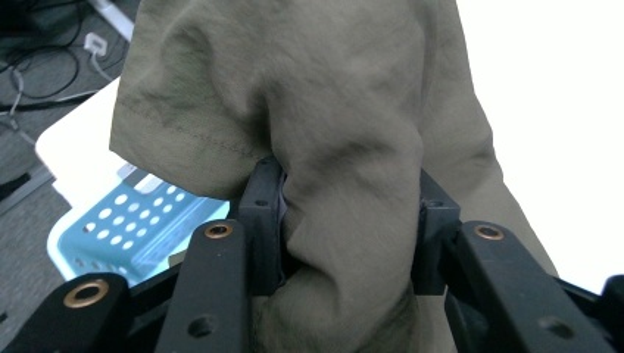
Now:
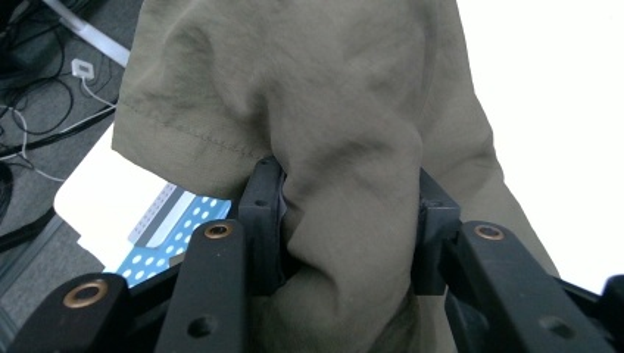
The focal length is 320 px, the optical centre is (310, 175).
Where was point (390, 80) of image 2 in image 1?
moved
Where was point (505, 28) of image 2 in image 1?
[541, 52]
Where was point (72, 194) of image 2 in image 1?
[60, 137]
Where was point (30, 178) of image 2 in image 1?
[11, 140]
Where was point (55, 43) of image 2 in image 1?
[74, 15]
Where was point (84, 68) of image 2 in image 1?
[98, 44]
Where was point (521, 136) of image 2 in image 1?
[550, 153]
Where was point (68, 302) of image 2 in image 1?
on the gripper
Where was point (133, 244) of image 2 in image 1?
[121, 180]
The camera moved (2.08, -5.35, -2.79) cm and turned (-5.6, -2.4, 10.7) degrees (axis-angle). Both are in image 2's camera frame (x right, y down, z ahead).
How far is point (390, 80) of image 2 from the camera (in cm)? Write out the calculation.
Match in image 1: it moved, so can't triangulate
Depth ≈ 8.1 cm
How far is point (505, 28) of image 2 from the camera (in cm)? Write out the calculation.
Match in image 1: (541, 52)
Lens distortion: small
With the camera's turn undone = (541, 52) rotated by (5.6, 2.4, -10.7) degrees = (542, -36)
Disparity in y = -36 - 28 = -64 px
Pixels from centre = -36 - 175 = -211 px
Depth = (focal length × move down - pixels from centre × move ahead) / disparity = (320 × (-5.35) - (-211) × (-2.79)) / (-64) = (-1712 - 588.69) / (-64) = -2300.69 / (-64) = 35.9 cm
